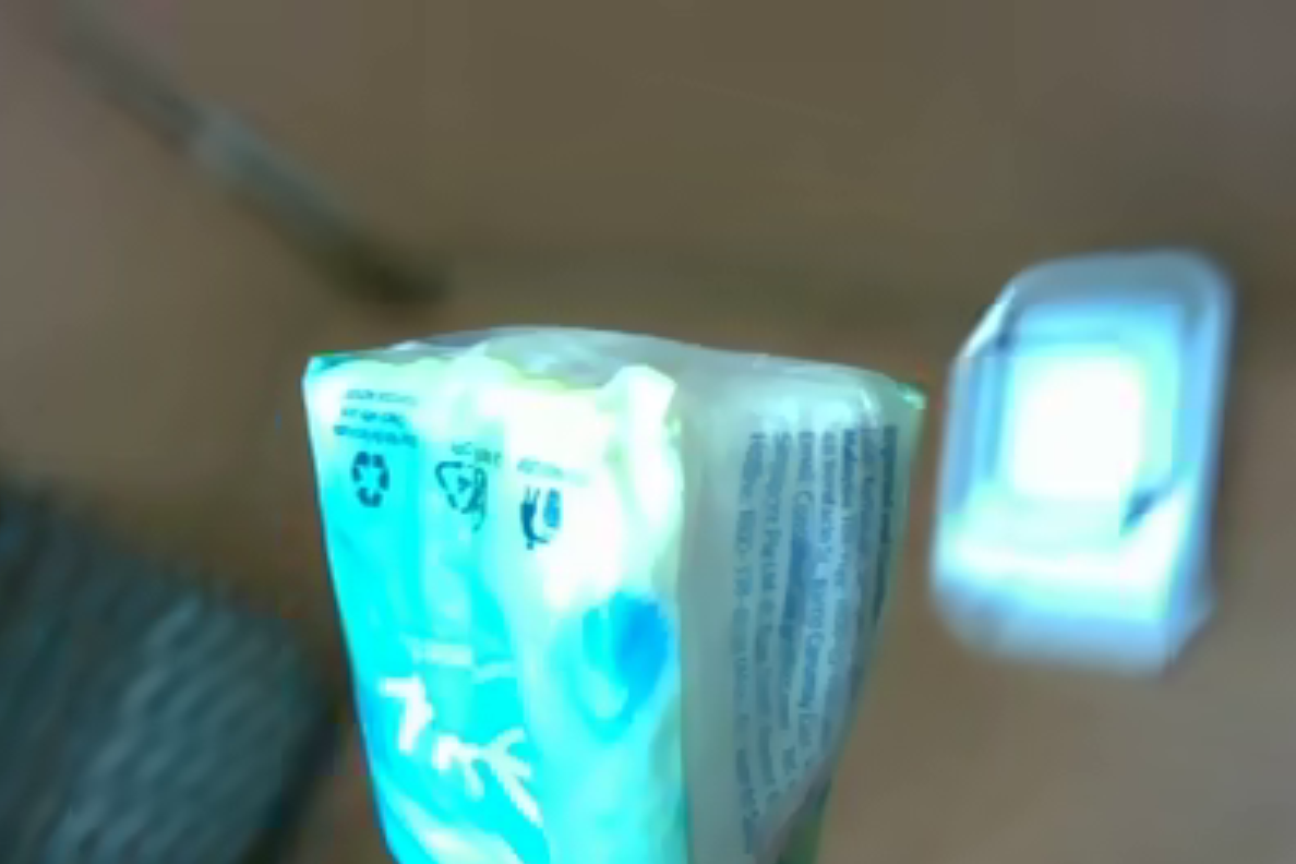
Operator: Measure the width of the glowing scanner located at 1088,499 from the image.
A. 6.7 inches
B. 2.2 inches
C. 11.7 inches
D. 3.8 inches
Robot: D
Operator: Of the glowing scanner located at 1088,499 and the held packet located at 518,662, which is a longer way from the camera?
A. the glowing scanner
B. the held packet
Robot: A
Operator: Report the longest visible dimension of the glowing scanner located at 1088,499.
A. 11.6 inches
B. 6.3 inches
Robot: B
